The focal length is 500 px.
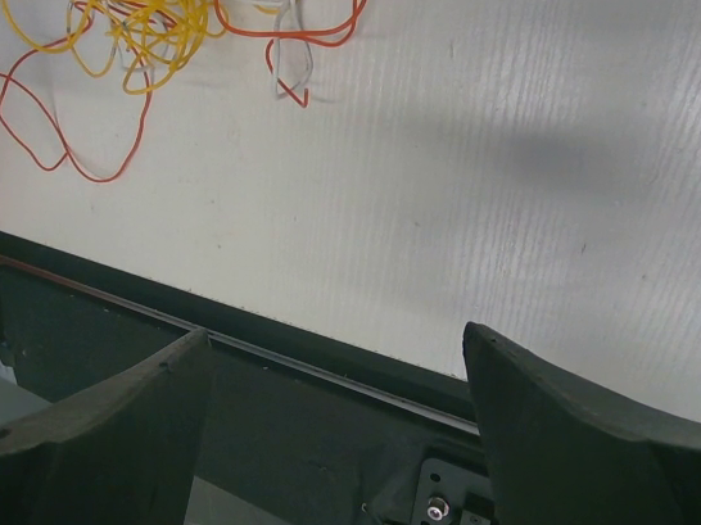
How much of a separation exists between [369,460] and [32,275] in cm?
32.6

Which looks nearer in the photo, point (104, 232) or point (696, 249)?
point (696, 249)

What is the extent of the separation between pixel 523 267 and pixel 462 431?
10.9 cm

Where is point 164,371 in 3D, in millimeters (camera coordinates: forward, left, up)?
(107, 40, -24)

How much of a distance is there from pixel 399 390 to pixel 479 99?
17.0 cm

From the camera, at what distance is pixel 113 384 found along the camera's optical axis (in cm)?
9.8

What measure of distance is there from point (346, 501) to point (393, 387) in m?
0.100

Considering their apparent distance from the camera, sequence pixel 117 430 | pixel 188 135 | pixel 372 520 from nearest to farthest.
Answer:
pixel 117 430, pixel 188 135, pixel 372 520

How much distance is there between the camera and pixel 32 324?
1.436 feet

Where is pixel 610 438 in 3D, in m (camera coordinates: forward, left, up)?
(0.070, -0.037, -0.025)

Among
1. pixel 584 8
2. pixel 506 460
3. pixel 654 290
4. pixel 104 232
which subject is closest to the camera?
pixel 506 460

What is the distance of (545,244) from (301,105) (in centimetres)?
14.2

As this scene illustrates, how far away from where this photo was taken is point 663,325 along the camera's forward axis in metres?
0.225

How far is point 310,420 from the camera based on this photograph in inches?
13.05

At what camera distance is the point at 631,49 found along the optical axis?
20.0cm

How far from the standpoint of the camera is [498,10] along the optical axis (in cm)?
21.5

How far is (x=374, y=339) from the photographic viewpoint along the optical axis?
0.294 metres

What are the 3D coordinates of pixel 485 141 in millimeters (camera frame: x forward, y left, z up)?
(234, -63, 56)

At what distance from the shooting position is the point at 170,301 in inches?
14.23

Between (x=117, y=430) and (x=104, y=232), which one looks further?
(x=104, y=232)

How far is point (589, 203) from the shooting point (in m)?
0.223

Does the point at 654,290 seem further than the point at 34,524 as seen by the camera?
Yes

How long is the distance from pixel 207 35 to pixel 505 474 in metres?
0.242
